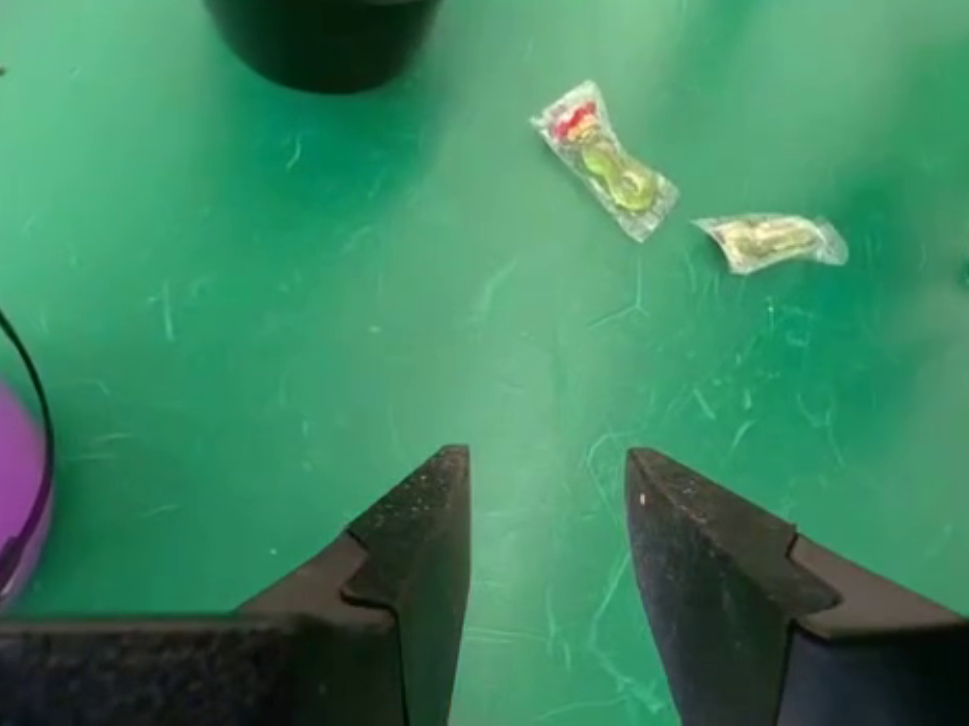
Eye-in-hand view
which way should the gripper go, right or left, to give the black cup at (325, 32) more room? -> right
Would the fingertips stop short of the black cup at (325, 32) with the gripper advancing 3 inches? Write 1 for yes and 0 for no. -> 1
